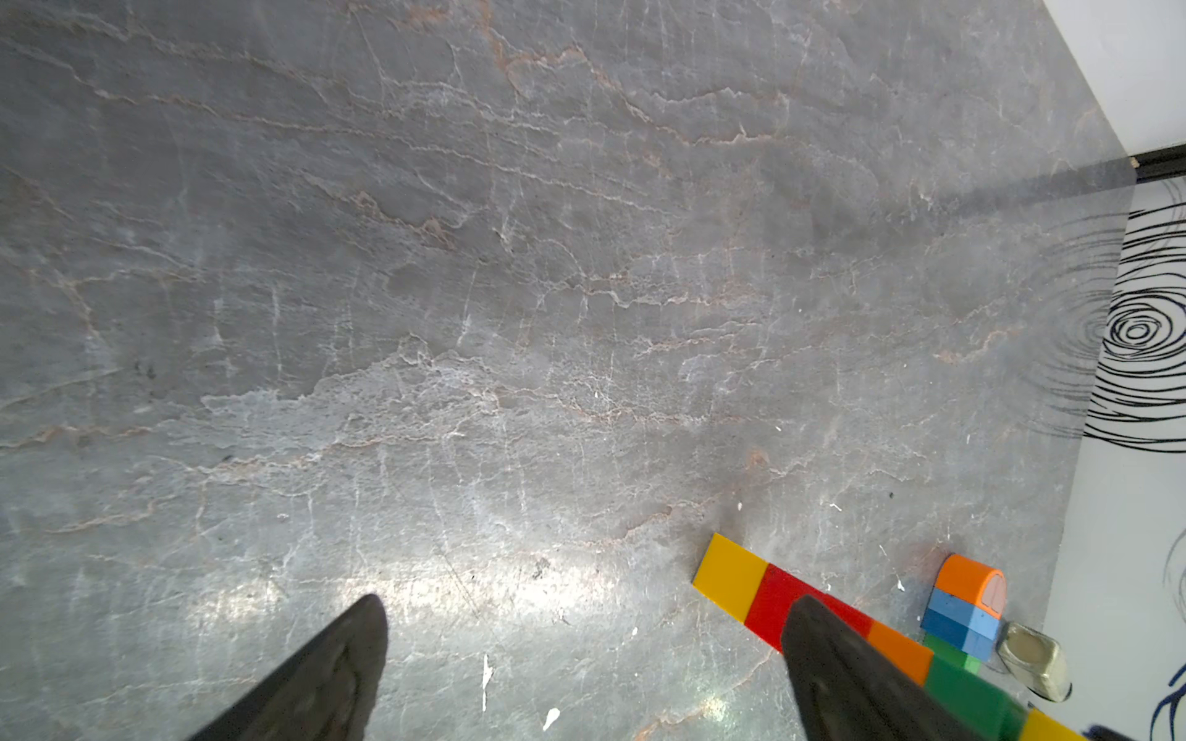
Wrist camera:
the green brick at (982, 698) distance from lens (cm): 12.7
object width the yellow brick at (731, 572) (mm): 33
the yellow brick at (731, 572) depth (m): 0.226
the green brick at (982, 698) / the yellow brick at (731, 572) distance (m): 0.108
